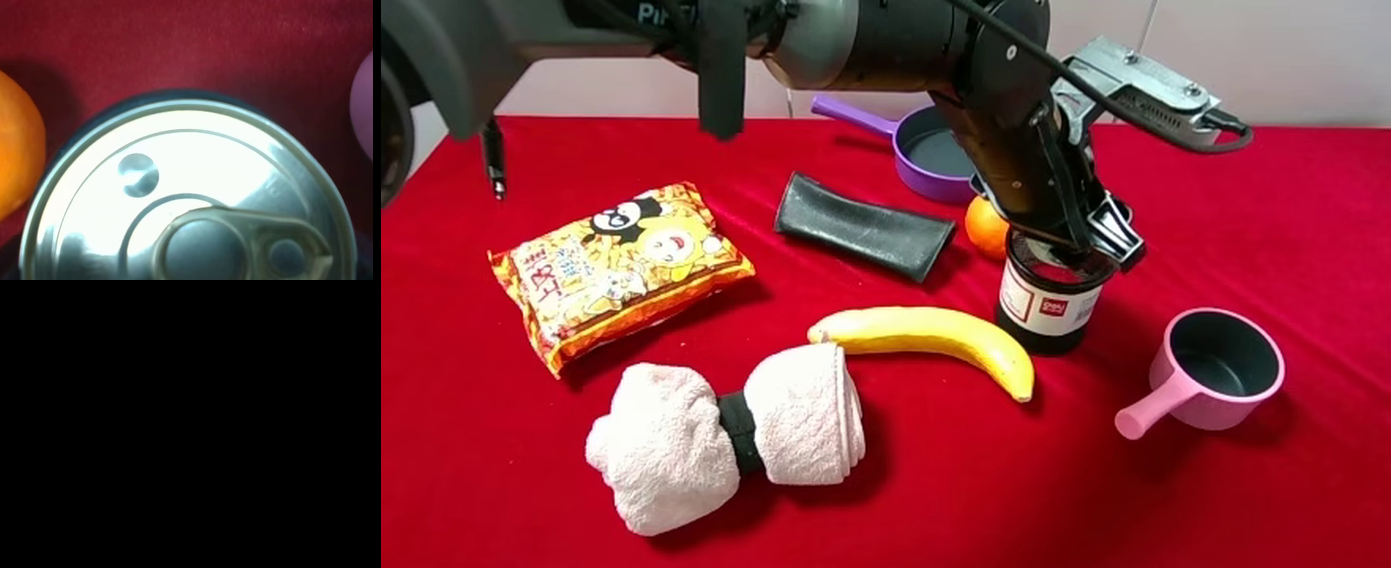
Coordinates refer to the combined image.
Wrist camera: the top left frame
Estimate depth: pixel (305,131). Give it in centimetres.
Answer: 22.9 centimetres.
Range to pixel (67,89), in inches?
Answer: 8.9 inches.
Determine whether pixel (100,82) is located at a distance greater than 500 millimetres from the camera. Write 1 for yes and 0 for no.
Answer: 0
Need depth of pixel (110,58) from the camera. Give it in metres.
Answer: 0.230 metres.
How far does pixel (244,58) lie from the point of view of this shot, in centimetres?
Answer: 23.2 centimetres.
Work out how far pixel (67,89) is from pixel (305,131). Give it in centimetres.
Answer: 12.1 centimetres.
